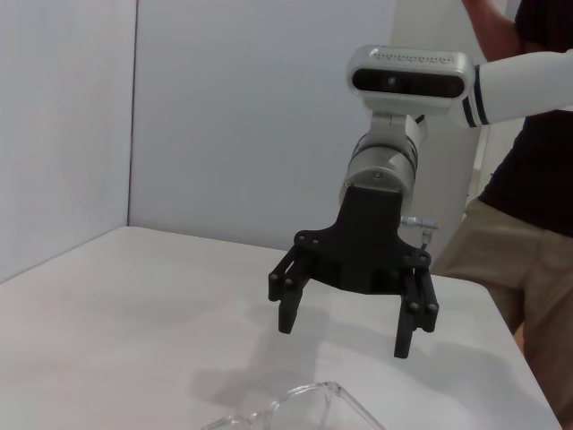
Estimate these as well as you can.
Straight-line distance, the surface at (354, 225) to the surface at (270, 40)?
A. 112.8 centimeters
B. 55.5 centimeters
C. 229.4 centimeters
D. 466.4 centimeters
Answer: B.
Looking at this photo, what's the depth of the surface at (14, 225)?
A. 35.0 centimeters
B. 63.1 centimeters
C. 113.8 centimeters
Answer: B.
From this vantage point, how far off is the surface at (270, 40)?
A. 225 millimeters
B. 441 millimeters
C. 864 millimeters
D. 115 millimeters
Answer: C.
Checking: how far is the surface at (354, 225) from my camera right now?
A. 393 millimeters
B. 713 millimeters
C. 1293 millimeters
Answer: A.
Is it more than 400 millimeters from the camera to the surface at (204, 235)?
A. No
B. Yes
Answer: B.
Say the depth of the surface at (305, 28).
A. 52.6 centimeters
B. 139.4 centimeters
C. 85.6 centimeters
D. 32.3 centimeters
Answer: C.
